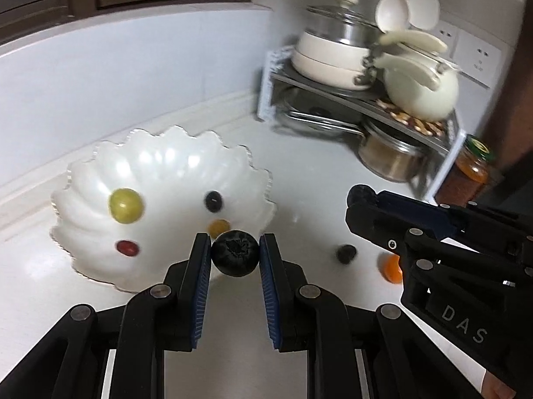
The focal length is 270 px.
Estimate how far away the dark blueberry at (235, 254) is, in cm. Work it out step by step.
Real size: about 2.2 cm
Opposite edges: (235, 230), (235, 277)
Size in the image = 277 - 230 = 47 px
Depth = focal length * real size / size in the image = 270 * 2.2 / 47 = 12.6 cm
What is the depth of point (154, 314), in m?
0.065
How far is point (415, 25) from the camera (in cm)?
35.7
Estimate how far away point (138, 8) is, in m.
0.376
